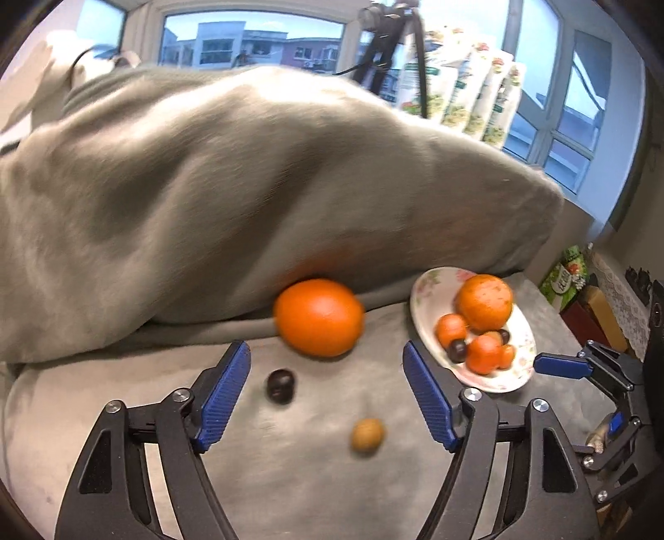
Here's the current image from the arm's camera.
1. Would the orange at column 319, row 315 slide through a gap that the dark round fruit at column 280, row 385 only barely fits through?
[A] no
[B] yes
[A]
2. If you resized a life-size image of the dark round fruit at column 280, row 385 to match the actual dimensions of the orange at column 319, row 315, would you be enlarging it?
[A] no
[B] yes
[B]
3. Tapping the plate at column 434, row 289 on its left edge sends it which way, away from the centre or toward the centre of the image?
[A] toward the centre
[B] away from the centre
[B]
4. Suppose two copies of the plate at column 434, row 289 slid sideways at the same speed in opposite directions. Which way, right or left, is the one that exits the photo last going?
[A] right
[B] left
[B]
